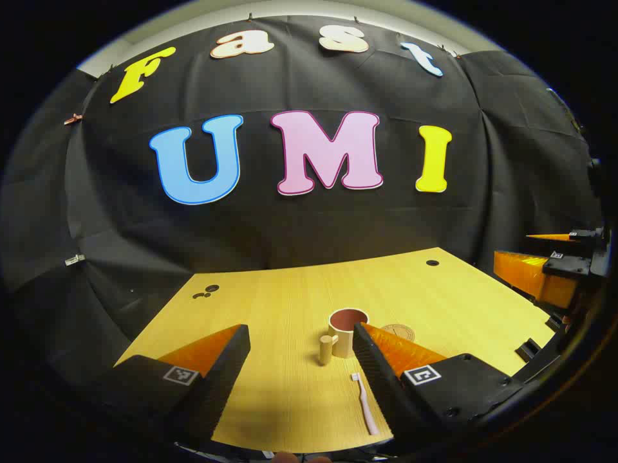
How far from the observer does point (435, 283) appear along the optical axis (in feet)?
1.83

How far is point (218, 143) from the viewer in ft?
1.74

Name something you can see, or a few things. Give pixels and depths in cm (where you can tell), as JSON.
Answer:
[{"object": "desk", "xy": [290, 302], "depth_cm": 54.9}, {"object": "toothbrush", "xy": [365, 408]}, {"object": "cup", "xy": [346, 331]}]

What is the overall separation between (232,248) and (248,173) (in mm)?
297

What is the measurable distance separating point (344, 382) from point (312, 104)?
800 mm

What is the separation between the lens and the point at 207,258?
2.249ft

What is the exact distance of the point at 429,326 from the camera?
1.256 ft

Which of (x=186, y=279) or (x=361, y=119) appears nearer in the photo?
(x=361, y=119)

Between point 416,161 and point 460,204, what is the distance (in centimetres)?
32.3

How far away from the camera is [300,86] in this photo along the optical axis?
497 millimetres

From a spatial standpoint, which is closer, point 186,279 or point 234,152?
point 234,152

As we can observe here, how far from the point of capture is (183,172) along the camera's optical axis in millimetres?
538

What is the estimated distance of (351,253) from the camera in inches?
29.52

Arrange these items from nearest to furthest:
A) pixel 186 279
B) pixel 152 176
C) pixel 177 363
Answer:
pixel 177 363
pixel 152 176
pixel 186 279

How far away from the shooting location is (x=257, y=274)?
2.391 feet

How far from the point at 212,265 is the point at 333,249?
0.46 meters

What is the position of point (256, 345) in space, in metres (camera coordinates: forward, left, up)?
(0.383, 0.115, -0.288)

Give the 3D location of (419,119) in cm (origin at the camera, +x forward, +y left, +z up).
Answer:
(56.7, -40.5, 46.2)
